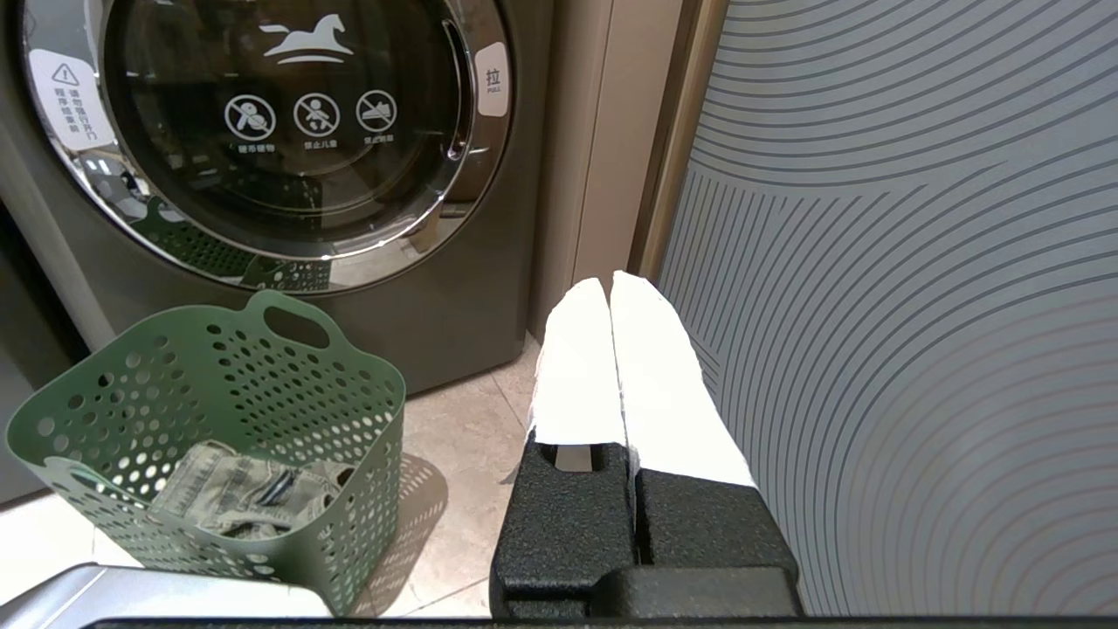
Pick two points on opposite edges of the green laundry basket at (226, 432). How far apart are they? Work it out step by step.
Actual span ≈ 45.0 cm
Edges: (110, 344), (382, 552)
Span in pixels = sqrt((382 - 110)^2 + (552 - 344)^2) = 342 px
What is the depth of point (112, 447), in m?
0.744
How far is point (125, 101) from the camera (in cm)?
61.4
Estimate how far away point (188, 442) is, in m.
0.859
